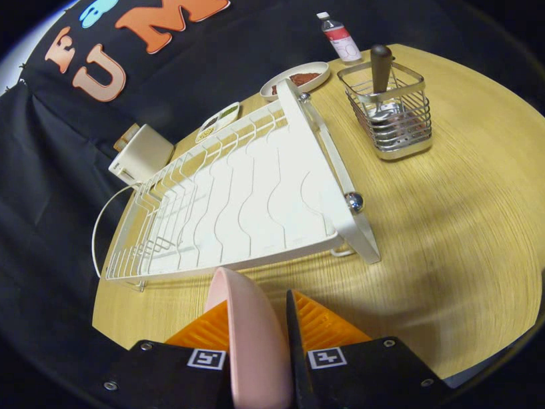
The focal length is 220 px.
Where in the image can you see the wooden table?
(465, 223)

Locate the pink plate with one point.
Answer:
(249,337)

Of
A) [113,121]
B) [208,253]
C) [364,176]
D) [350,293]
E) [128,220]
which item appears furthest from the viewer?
[113,121]

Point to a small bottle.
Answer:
(338, 37)

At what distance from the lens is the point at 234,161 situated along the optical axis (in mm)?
375

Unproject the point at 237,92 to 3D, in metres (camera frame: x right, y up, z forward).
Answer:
(-0.122, 0.455, 0.671)

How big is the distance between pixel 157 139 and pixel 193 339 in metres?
0.728

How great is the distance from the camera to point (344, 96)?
13.26 inches

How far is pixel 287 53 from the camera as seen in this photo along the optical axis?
0.535 metres

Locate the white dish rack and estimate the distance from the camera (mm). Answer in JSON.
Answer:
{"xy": [240, 203], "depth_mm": 299}

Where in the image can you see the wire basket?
(389, 113)

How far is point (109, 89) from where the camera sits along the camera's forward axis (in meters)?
0.577

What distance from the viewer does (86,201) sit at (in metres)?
0.763

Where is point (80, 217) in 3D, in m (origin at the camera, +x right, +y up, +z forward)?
(-0.904, -0.067, 0.729)

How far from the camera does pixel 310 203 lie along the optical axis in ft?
0.795

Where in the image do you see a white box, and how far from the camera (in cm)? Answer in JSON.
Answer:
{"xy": [141, 153], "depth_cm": 54.5}

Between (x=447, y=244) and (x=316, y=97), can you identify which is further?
(x=316, y=97)

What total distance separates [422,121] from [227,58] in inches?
26.28

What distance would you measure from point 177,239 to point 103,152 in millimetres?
930

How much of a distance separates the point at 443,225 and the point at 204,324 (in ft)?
0.651

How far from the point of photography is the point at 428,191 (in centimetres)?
17.0

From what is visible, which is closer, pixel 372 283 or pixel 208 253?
pixel 372 283

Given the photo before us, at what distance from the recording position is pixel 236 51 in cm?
52.9
